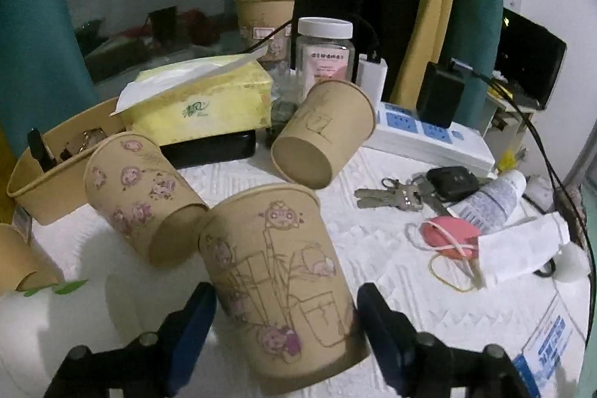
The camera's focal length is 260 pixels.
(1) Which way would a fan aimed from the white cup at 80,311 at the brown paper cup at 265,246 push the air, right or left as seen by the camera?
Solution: right
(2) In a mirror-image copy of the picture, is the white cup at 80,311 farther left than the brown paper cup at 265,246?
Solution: no
